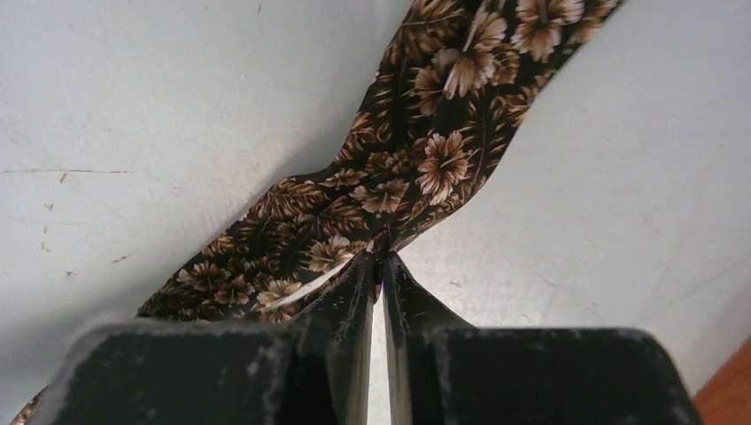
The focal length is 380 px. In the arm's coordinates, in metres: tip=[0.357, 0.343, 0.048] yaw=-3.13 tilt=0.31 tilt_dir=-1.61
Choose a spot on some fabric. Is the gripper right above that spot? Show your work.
Fabric: pixel (476, 53)
Going straight down, the gripper lands at: (376, 225)
Error right in the image ≈ 0.038 m
Error up in the image ≈ 0.069 m
Image right, in the arm's axes = (cos(yaw), sin(yaw)) = (cos(-3.13), sin(-3.13)) = (-1.000, -0.012)
Image up, in the arm's axes = (-sin(yaw), cos(yaw)) = (0.012, -1.000)
Move = error right × image right + error up × image up = 0.038 × (-1.000, -0.012) + 0.069 × (0.012, -1.000) = (-0.037, -0.069) m
Goal = tip + move = (0.357, 0.343) + (-0.037, -0.069) = (0.320, 0.274) m
Distance to move = √((-0.037)² + (-0.069)²) = 0.078 m
Lined up (within 0.02 m)? 0.078 ≥ 0.02, so no
